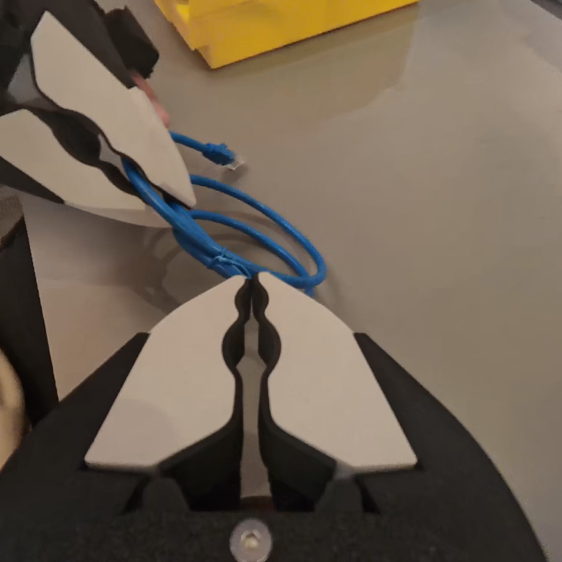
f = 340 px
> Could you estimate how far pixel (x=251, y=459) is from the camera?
0.188 metres
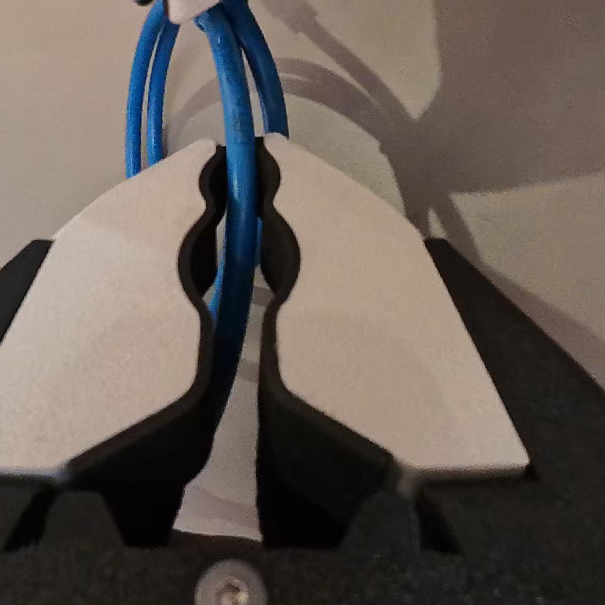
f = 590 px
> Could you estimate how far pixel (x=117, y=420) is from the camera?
0.069 metres
